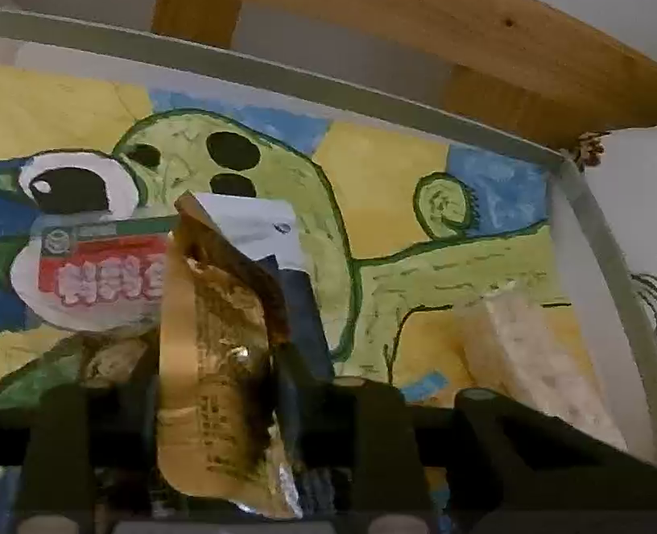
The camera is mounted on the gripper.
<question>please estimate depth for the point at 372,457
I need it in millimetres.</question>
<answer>81 millimetres</answer>
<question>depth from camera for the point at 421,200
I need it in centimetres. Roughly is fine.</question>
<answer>29 centimetres</answer>
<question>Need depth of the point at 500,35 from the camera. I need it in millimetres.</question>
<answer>332 millimetres</answer>
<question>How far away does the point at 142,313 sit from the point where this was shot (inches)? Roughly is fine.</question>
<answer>7 inches</answer>
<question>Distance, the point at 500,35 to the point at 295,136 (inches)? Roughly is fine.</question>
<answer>6 inches</answer>
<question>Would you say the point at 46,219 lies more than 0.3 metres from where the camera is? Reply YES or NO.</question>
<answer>NO</answer>
